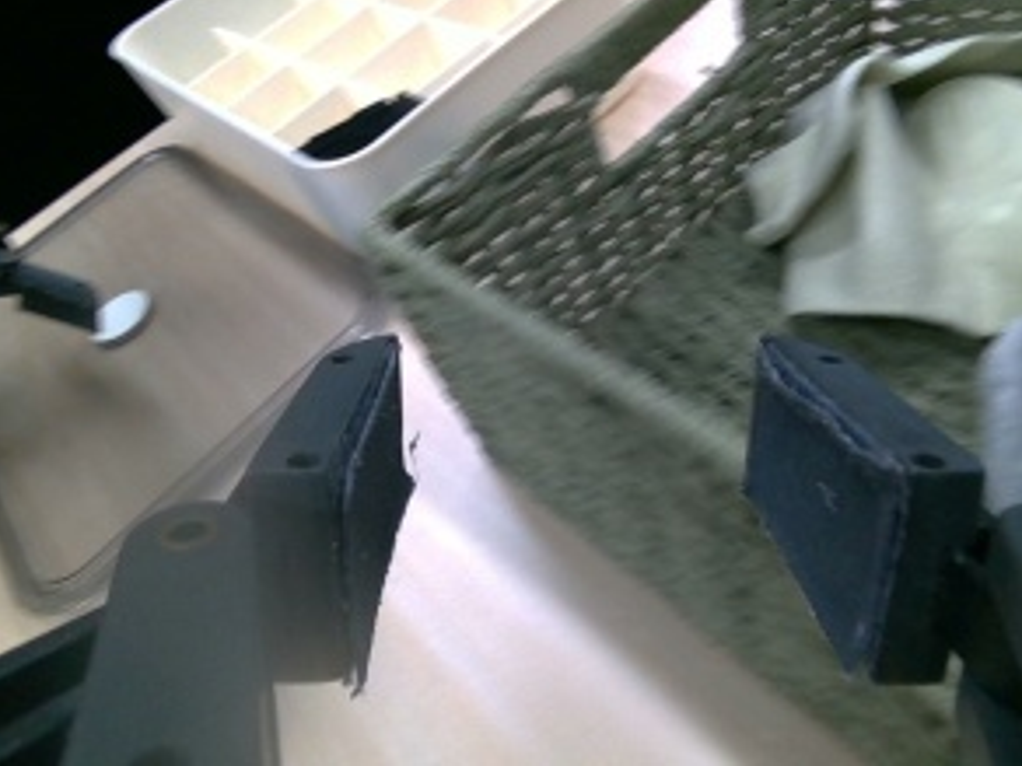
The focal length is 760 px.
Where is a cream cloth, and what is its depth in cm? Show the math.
Pixel: (936, 190)
Opposite edges: (960, 40), (960, 330)
Span in the image = 330 - 40 = 290 px
Physical span: about 9.9 cm
Depth = focal length * physical span / span in the image = 760 * 9.9 / 290 = 25.9 cm
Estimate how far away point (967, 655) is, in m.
0.070
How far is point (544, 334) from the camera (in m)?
0.162
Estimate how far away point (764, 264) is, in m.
0.301
